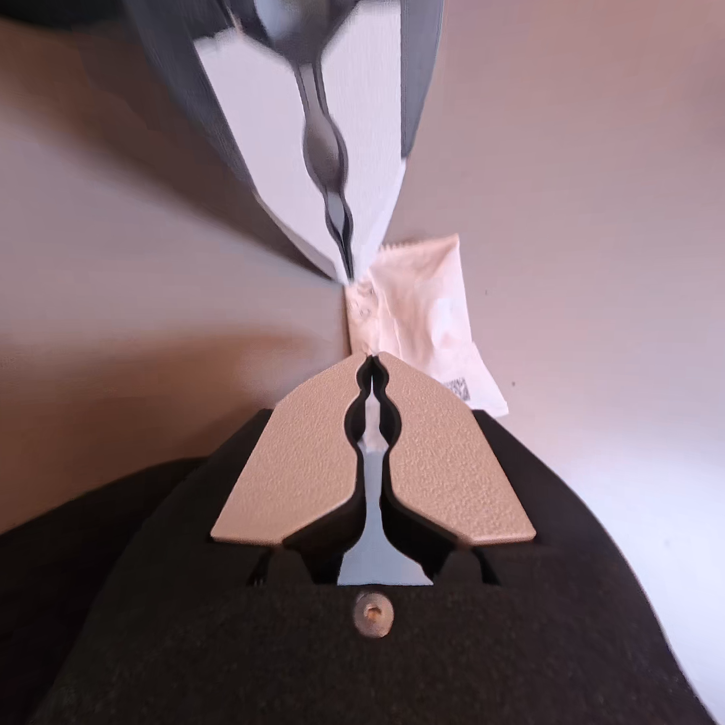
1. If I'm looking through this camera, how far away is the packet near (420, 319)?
Depth: 6.8 in.
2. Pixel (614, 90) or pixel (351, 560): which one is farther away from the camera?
Pixel (614, 90) is the farther one.
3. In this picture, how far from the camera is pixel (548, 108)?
Estimated at 8.1 in.
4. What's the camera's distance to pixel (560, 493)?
It's 2.7 in away.
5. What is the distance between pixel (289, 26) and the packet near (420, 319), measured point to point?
It comes to 4.7 in.
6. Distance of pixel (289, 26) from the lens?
The depth is 4.8 in.
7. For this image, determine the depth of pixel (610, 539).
Approximately 2.4 in.
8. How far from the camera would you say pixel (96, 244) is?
I'd estimate 6.8 in.
